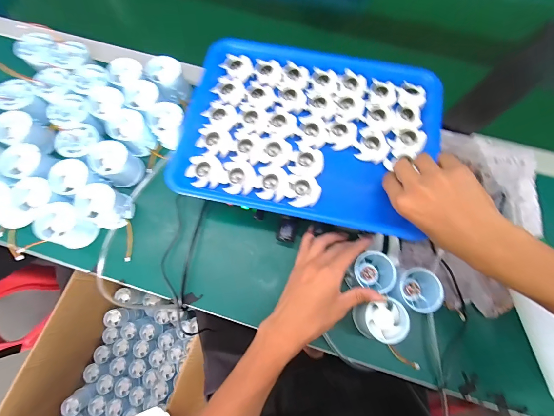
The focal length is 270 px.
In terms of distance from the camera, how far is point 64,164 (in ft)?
1.308

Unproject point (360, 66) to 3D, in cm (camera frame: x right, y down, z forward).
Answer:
(12.1, -20.6, 39.6)

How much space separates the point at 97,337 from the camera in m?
0.875

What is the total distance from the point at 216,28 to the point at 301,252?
77.7cm

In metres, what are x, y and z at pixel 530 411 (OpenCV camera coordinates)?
(0.319, 0.256, 0.344)

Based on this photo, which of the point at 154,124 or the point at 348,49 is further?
the point at 348,49

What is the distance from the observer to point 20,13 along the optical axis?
2.350 feet

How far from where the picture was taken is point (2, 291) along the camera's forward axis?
758mm

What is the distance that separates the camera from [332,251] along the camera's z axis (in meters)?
0.341

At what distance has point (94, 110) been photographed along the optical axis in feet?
1.372

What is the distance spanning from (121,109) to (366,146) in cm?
37.1

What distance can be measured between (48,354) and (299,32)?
105.3cm

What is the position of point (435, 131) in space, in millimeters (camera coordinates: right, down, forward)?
(211, -102, 364)

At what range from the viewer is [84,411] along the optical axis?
80.0 centimetres

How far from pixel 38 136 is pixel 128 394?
0.802m

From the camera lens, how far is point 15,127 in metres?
0.423

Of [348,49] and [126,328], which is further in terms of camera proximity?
[126,328]

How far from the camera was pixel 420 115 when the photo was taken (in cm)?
38.3

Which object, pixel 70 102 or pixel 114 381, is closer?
pixel 70 102

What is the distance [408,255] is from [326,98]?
253 mm

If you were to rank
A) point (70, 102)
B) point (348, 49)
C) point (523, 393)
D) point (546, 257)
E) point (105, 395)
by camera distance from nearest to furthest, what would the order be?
point (546, 257)
point (523, 393)
point (70, 102)
point (348, 49)
point (105, 395)

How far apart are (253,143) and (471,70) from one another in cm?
41.8

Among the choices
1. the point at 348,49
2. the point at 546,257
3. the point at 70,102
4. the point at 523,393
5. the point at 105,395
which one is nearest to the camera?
the point at 546,257
